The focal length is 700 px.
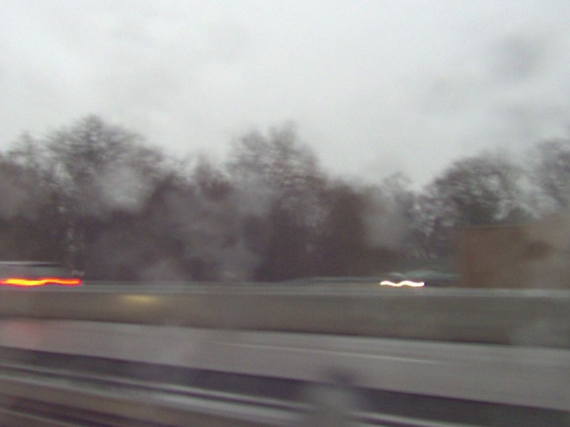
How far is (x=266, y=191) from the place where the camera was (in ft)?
197

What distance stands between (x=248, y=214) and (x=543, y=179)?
41.0m

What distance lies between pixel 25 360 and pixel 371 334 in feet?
26.7

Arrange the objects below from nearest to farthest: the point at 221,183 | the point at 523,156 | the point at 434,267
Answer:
the point at 434,267
the point at 221,183
the point at 523,156

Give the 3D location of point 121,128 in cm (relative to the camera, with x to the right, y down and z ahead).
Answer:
(-1409, -705, 5992)

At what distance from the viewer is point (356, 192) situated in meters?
55.2

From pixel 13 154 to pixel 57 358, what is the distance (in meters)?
40.9

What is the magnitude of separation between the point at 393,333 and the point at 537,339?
535 millimetres

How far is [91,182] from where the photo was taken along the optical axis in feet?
156

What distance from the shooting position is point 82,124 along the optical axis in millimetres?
58178

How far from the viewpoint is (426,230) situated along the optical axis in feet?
8.88

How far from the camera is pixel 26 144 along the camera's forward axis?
48371mm

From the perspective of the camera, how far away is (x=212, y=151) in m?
52.7

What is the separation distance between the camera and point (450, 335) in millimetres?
2635

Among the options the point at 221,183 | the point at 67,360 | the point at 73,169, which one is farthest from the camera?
the point at 221,183

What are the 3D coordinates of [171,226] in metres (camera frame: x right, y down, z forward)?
(-7.61, 0.81, 46.18)

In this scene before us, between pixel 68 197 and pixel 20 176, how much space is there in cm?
519

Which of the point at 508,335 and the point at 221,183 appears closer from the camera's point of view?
the point at 508,335

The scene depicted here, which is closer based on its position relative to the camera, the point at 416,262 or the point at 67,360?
the point at 416,262

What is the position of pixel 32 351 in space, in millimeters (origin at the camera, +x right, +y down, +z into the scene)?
(-4079, 2150, 10890)

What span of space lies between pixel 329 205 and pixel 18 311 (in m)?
32.9

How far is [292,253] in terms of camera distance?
49.6 metres

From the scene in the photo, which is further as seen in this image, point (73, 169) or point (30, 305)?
point (73, 169)
